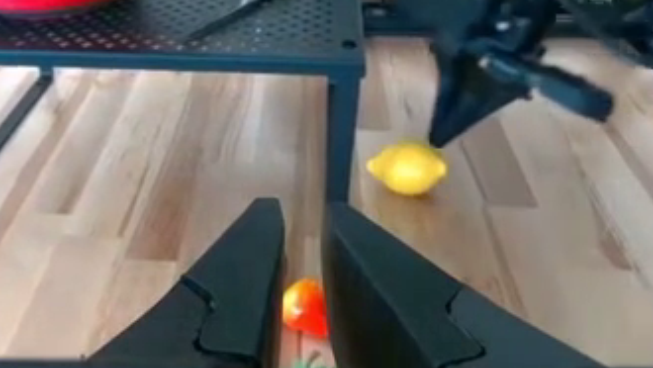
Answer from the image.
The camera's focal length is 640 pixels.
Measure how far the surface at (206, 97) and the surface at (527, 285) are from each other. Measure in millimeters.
Roughly 338 mm.
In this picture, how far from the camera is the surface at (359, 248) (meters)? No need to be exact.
Roughly 0.09 m.
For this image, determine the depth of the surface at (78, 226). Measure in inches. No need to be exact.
Roughly 18 in.
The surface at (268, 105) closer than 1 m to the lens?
Yes.
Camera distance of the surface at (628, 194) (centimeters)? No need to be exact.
Roughly 53 cm.
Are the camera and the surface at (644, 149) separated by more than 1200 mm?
No.
